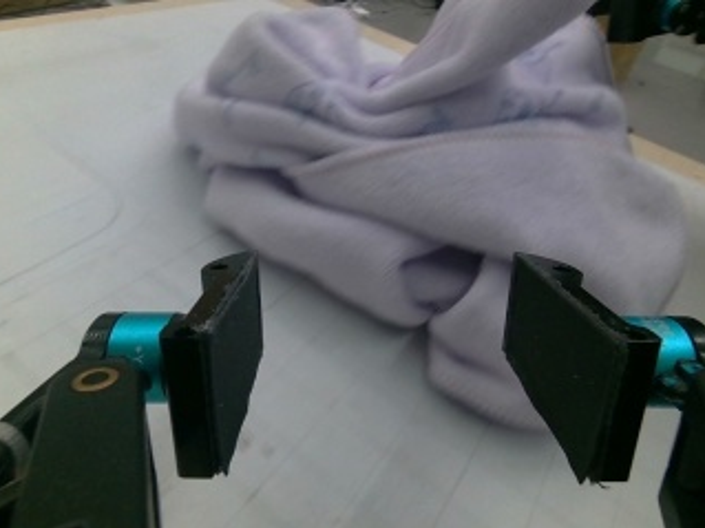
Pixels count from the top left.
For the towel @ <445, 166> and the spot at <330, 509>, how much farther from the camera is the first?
Approximately 22 mm
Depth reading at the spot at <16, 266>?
Approximately 185 mm
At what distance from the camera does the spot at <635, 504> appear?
Approximately 165 mm
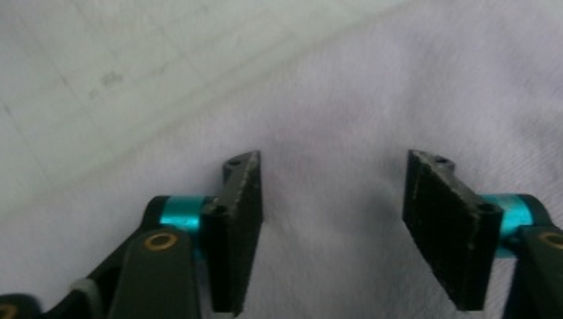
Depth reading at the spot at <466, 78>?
Approximately 157 mm
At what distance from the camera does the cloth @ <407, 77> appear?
Approximately 157 mm
